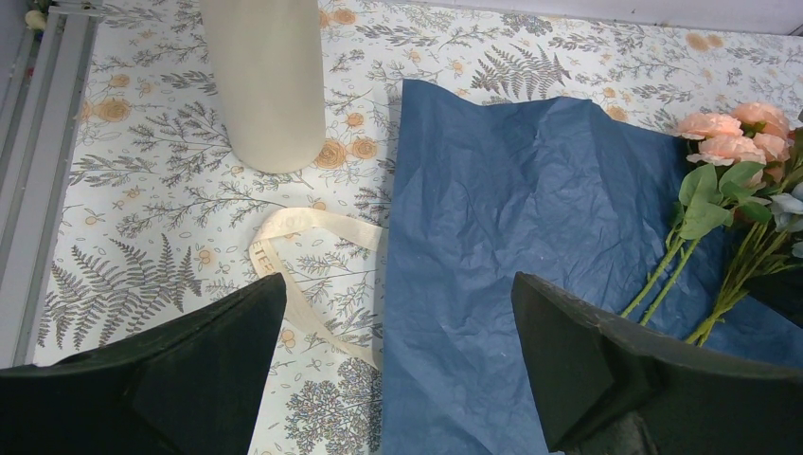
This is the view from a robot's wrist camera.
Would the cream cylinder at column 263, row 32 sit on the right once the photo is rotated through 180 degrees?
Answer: yes
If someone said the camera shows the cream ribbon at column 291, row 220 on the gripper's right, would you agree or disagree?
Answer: disagree
